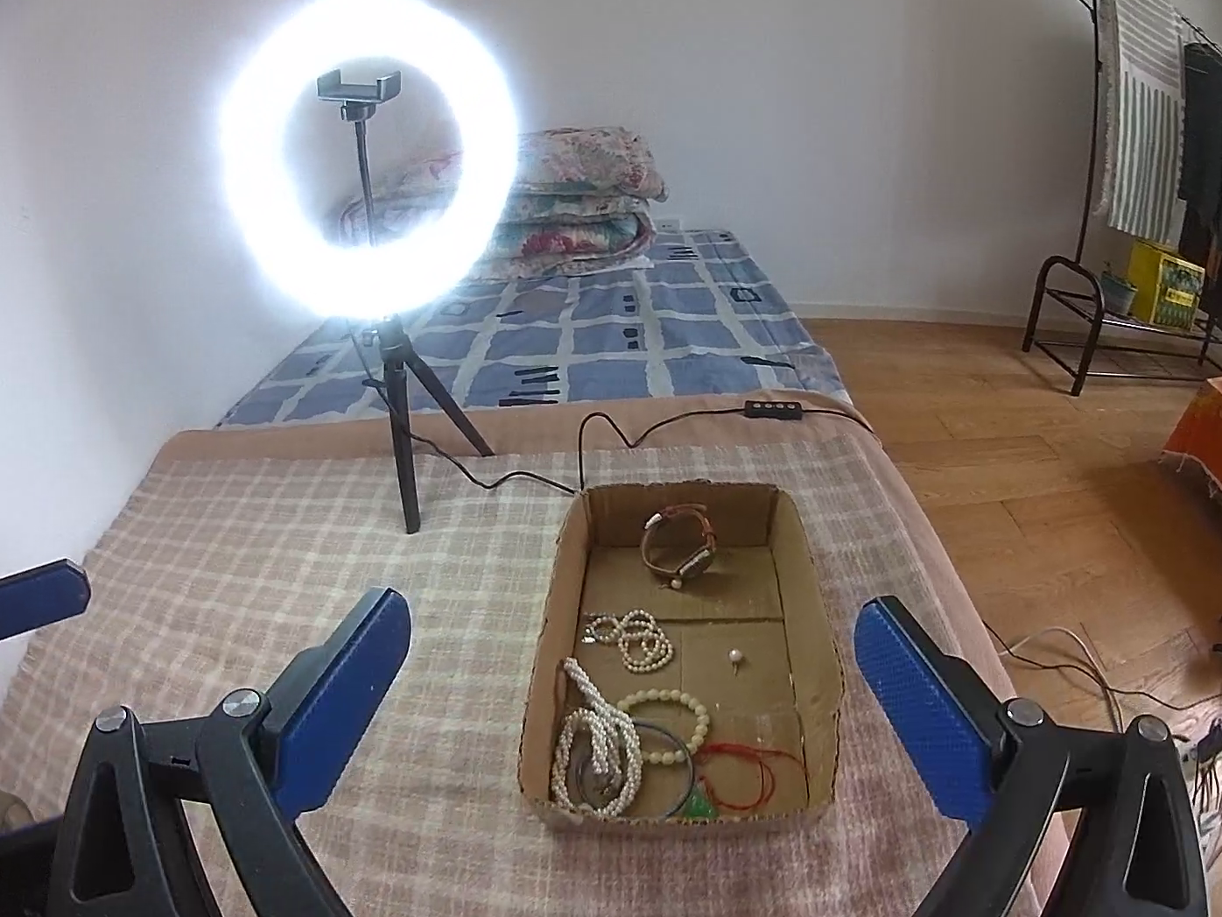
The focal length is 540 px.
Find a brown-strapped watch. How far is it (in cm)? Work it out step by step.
Pixel: (703, 551)
Edges: (659, 511), (700, 573)
Size in the image = √((700 − 659)² + (573 − 511)²) = 74 px
Actual size ≈ 6.0 cm
Depth = focal length × actual size / size in the image = 540 × 6.0 / 74 = 43.8 cm
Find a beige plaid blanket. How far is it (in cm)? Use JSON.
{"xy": [227, 567], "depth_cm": 43.0}
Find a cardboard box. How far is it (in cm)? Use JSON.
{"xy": [756, 602], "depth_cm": 39.1}
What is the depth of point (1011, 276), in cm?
159.4
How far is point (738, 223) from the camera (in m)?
1.576
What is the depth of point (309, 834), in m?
0.231
